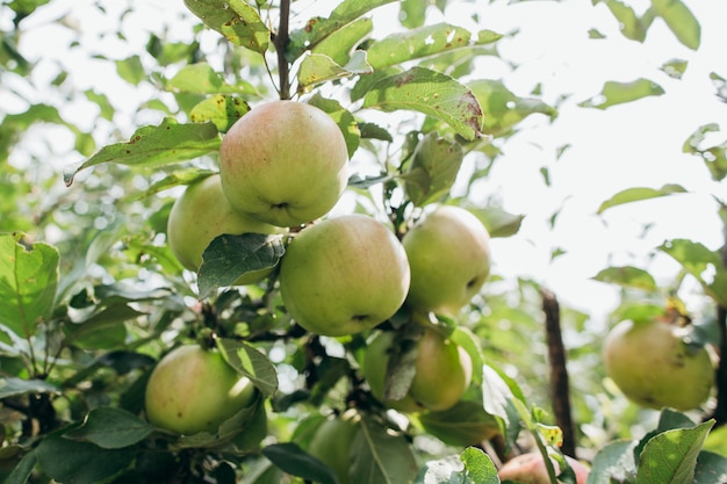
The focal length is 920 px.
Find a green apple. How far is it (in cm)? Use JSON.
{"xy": [283, 163], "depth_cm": 49.5}
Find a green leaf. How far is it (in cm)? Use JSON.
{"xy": [156, 146], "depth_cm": 52.9}
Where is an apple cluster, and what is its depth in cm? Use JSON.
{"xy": [325, 264], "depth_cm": 54.6}
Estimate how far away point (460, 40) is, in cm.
56.7
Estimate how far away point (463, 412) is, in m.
0.66
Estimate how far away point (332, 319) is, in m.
0.55
